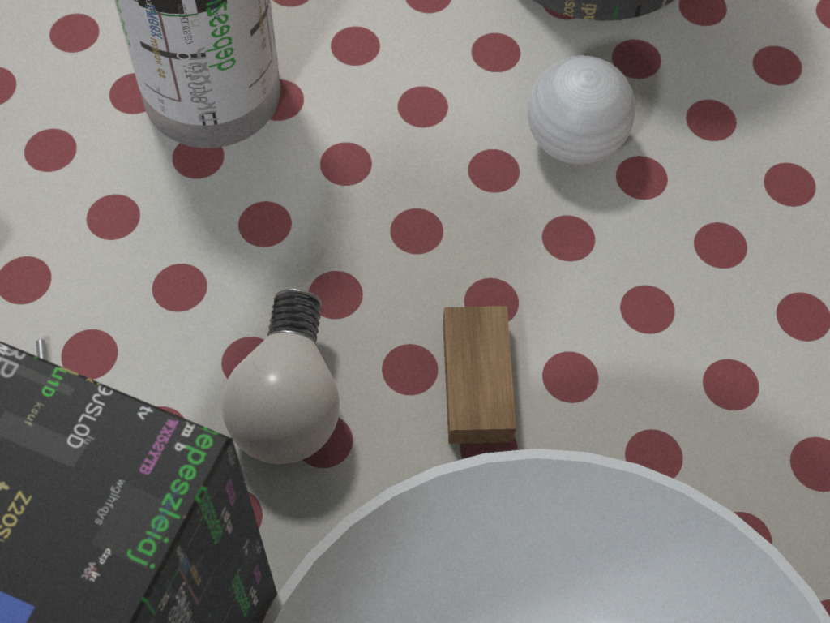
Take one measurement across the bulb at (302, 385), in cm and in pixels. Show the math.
Physical size ≈ 3.4 cm
Edge pixels: (248, 355), (339, 407)
Size in pixels = √((339 − 248)² + (407 − 355)²) = 105 px
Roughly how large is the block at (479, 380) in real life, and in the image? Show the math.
Physical size ≈ 4.8 cm
Edge pixels: (476, 306), (482, 442)
Size in pixels = √((482 − 476)² + (442 − 306)²) = 136 px
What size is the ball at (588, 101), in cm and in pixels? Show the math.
Physical size ≈ 3.9 cm
Edge pixels: (542, 148), (619, 71)
Size in pixels = √((619 − 542)² + (148 − 71)²) = 109 px
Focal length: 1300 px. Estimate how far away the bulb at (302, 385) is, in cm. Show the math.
Distance from the camera = focal length × physical size ÷ size in pixels = 1300 × 3.4 ÷ 105 = 42.1 cm
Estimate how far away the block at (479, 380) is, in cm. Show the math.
Distance from the camera = focal length × physical size ÷ size in pixels = 1300 × 4.8 ÷ 136 = 45.9 cm
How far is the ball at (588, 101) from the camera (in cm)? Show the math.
Distance from the camera = focal length × physical size ÷ size in pixels = 1300 × 3.9 ÷ 109 = 46.5 cm
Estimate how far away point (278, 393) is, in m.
0.407
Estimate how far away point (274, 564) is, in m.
0.421
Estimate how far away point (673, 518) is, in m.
0.382
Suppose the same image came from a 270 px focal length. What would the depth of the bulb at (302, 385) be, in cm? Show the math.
Distance from the camera = focal length × physical size ÷ size in pixels = 270 × 3.4 ÷ 105 = 8.7 cm
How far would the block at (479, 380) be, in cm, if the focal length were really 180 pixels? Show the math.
Distance from the camera = focal length × physical size ÷ size in pixels = 180 × 4.8 ÷ 136 = 6.4 cm
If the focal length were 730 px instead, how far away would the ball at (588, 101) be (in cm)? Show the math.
Distance from the camera = focal length × physical size ÷ size in pixels = 730 × 3.9 ÷ 109 = 26.1 cm
